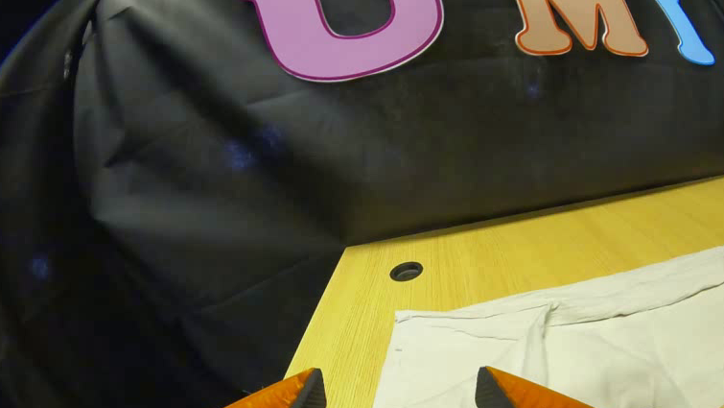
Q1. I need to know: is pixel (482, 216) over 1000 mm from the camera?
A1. no

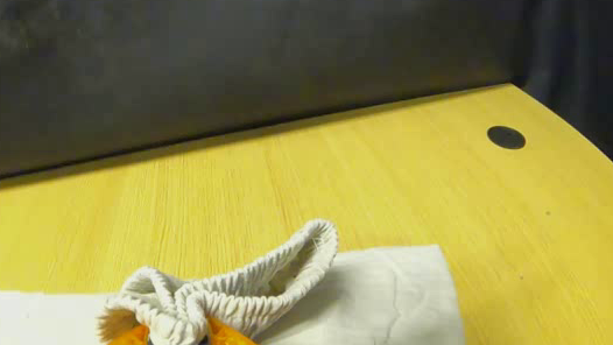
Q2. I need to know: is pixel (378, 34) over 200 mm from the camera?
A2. yes

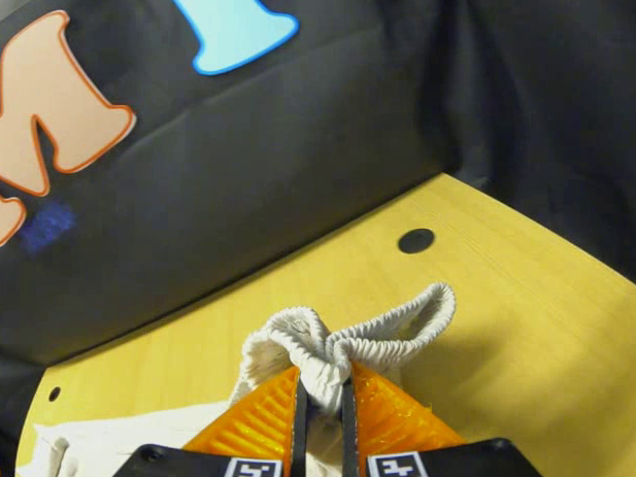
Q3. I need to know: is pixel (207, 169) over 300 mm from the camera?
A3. yes

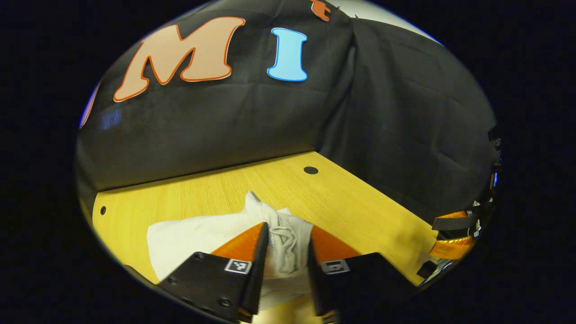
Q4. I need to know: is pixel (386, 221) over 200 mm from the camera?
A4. yes

